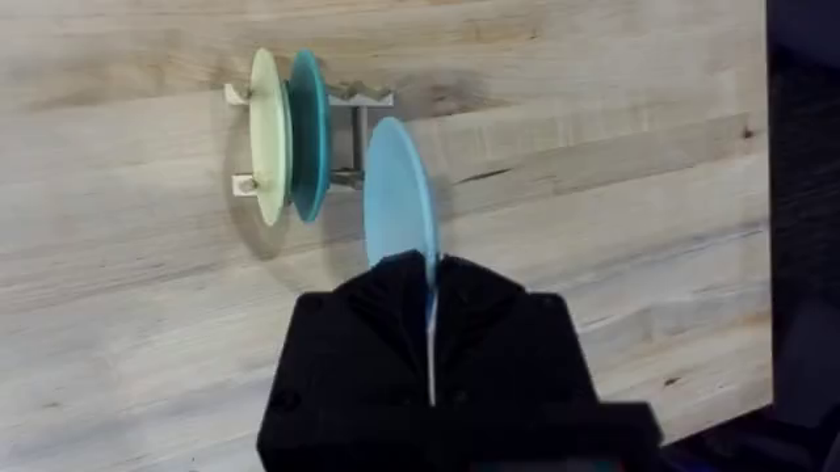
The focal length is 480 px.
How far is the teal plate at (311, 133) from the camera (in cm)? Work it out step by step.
Real size ≈ 10.5 cm
Edges: (306, 50), (312, 220)
Size in pixels = √((312 − 306)² + (220 − 50)²) = 170 px
Distance from the camera = focal length × real size ÷ size in pixels = 480 × 10.5 ÷ 170 = 29.6 cm
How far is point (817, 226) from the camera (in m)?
1.819
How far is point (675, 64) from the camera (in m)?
0.479
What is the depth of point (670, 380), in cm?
53.7
